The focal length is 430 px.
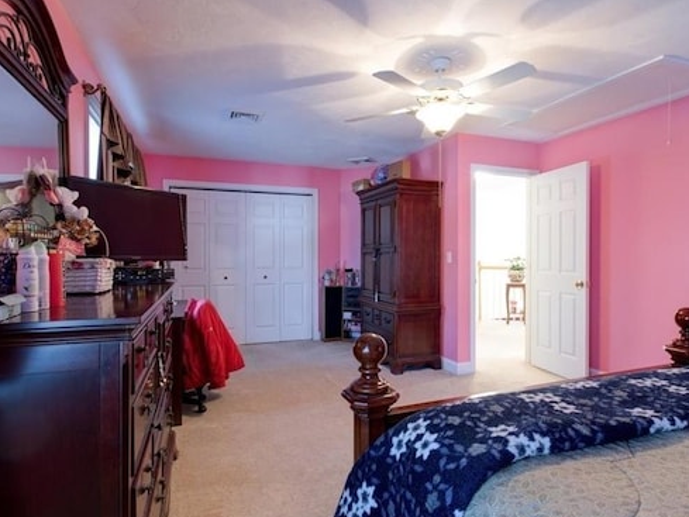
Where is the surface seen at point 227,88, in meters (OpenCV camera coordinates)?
(-0.84, -1.23, 3.15)

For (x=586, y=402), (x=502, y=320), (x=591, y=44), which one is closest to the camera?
(x=586, y=402)

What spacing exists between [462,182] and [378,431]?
11.3 ft

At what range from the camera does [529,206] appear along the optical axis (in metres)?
4.53

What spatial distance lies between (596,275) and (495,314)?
4144 mm

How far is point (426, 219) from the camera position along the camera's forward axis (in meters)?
4.52

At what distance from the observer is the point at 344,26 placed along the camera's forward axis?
2279mm

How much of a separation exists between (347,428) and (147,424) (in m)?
1.89

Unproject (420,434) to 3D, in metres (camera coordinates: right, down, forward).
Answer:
(0.18, 0.42, 1.01)

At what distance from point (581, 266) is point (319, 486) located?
3043 mm

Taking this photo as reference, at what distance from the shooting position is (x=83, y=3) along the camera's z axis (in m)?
2.12

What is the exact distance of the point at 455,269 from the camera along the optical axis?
14.2 ft

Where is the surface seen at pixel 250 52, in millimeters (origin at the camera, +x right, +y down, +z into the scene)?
(-561, -1231, 2599)

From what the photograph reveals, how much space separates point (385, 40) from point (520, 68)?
78 centimetres

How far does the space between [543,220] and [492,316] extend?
3.90 m

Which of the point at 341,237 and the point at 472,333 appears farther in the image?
the point at 341,237

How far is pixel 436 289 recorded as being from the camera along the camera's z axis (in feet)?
14.9

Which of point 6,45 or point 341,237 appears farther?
point 341,237

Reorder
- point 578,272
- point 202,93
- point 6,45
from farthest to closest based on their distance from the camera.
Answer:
point 578,272, point 202,93, point 6,45

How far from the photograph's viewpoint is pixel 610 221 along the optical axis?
377cm

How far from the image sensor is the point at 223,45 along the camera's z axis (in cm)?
252

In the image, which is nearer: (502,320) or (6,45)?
(6,45)

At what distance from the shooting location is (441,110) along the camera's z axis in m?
2.56
